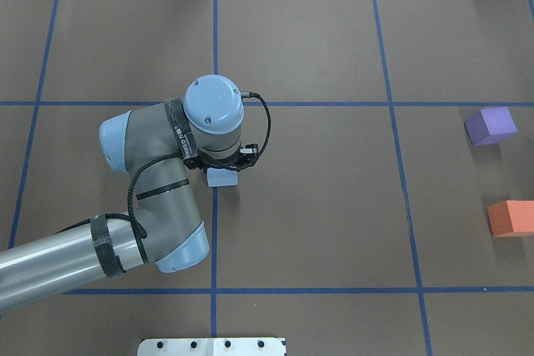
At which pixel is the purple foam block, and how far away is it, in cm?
(488, 125), 82.3 cm
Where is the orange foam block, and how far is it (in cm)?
(508, 218), 76.1 cm
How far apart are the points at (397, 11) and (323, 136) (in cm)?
40.3
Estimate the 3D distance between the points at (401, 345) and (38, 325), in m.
0.671
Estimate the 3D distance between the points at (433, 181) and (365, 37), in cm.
38.0
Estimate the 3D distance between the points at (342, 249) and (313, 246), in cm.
5.8
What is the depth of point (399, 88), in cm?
92.2
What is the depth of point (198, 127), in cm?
52.0
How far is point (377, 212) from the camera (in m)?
0.818
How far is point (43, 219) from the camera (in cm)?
79.8
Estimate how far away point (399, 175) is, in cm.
84.5
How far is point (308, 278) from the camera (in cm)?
76.8
